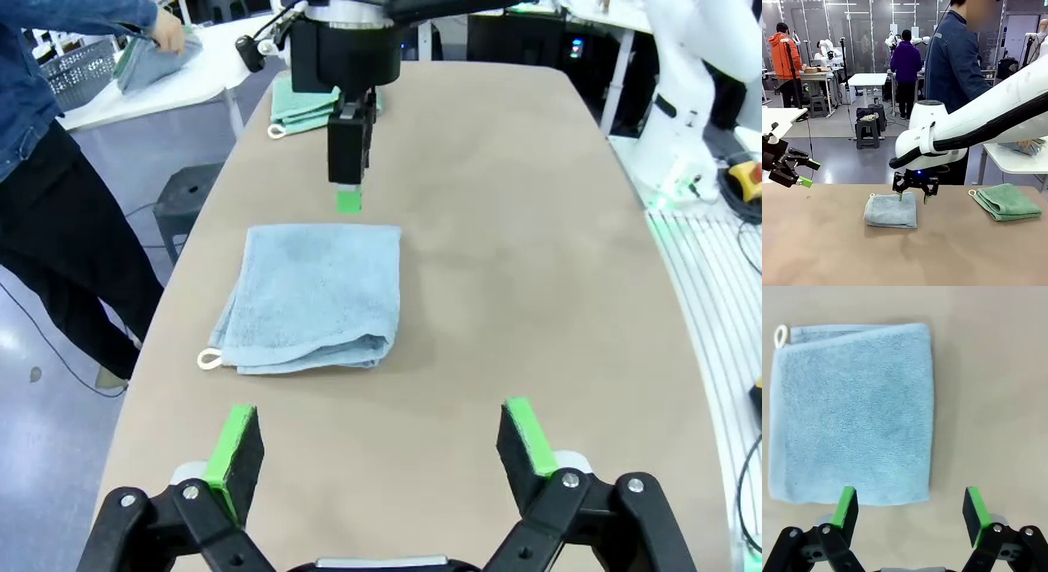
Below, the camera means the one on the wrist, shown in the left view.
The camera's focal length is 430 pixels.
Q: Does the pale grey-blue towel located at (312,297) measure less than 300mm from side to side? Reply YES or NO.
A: YES
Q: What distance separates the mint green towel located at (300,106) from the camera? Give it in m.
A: 0.662m
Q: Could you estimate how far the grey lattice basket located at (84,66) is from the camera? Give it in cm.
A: 88.3cm
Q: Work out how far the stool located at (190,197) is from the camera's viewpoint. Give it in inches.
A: 52.1in
